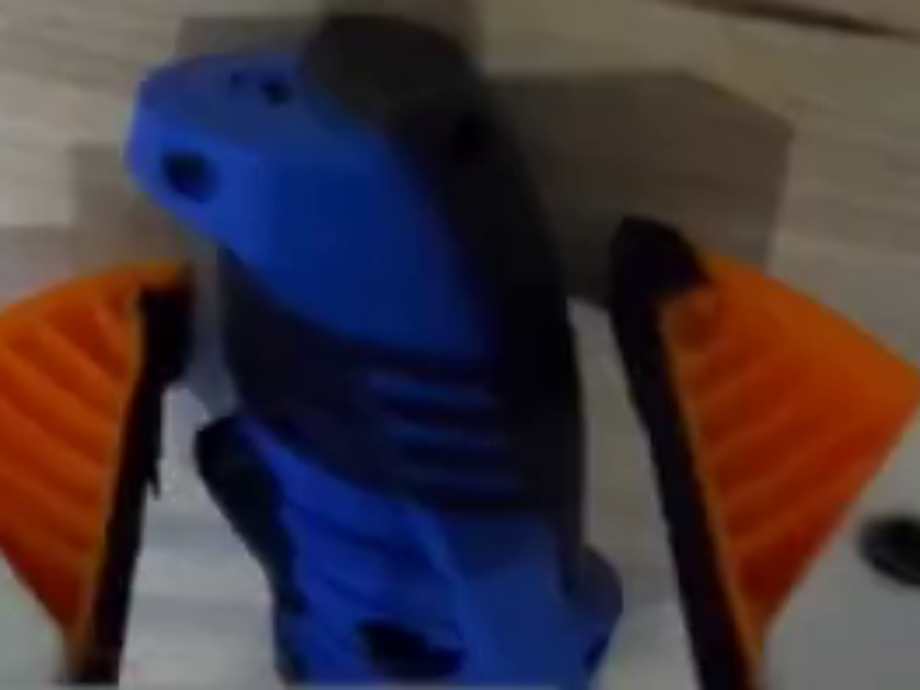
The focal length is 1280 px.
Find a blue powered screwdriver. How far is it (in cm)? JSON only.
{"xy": [320, 148], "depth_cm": 16.7}
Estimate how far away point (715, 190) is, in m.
0.194
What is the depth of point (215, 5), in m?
0.170
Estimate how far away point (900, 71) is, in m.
0.185
